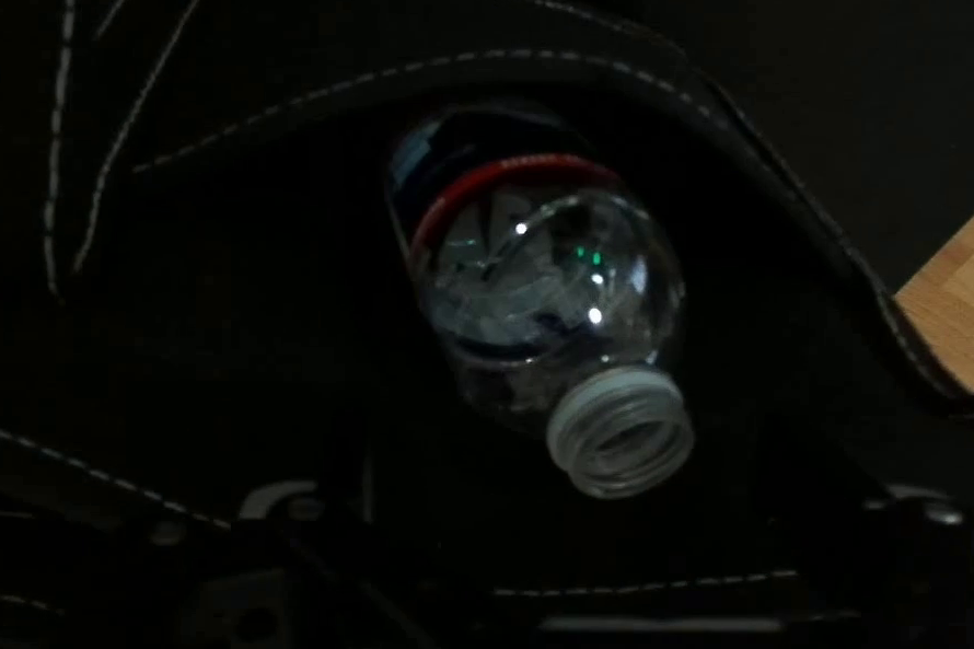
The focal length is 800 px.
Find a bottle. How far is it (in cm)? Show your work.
Pixel: (534, 246)
Endpoints: (443, 346), (666, 242)
Apparent span = sqrt((666 - 443)^2 + (346 - 242)^2) = 246 px
Actual span: about 5.3 cm
Distance from the camera = focal length * actual span / apparent span = 800 * 5.3 / 246 = 17.2 cm
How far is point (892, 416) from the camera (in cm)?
17.7
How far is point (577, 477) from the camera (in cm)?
15.9
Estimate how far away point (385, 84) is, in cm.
18.2
